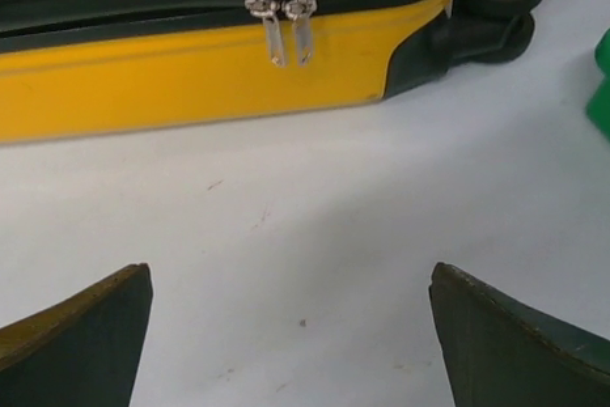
<question>Trimming one side off the image so that the black wheel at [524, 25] stays in, which side goes, the right or left?</question>
<answer>left</answer>
<question>With x increasing toward the image's left edge, which of the black wheel or the luggage has the larger x?</question>
<answer>the luggage</answer>
<question>Judged from the camera's view, is the sentence 'the luggage is not on the gripper's right' true or false?</question>
<answer>true</answer>
